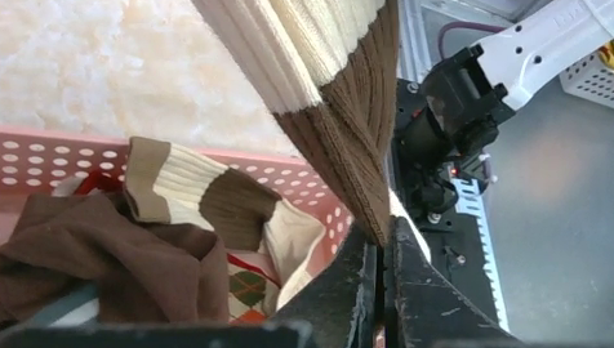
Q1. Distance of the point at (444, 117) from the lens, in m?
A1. 0.530 metres

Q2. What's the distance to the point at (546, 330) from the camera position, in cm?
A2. 58.7 centimetres

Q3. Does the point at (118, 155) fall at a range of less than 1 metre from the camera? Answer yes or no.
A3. Yes

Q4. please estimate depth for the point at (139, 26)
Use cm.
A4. 57.1 centimetres

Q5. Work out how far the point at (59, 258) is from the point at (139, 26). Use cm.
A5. 30.6 centimetres

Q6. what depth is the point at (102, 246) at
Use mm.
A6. 347 millimetres

